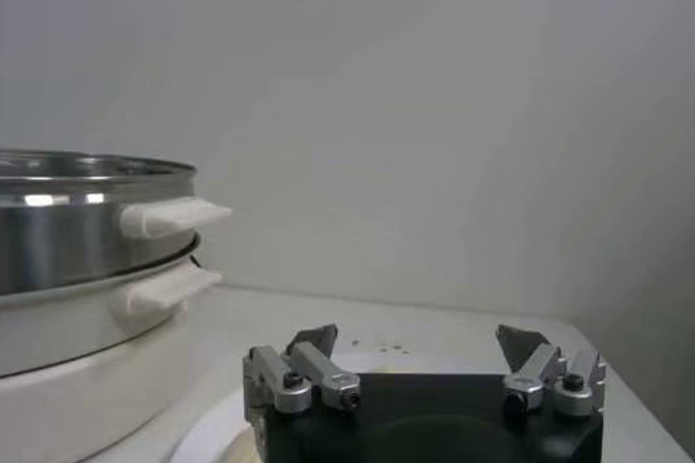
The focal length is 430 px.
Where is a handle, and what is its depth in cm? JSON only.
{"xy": [156, 219], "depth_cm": 31.3}
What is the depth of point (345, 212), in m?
0.683
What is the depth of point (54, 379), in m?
0.299
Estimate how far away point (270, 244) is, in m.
0.703
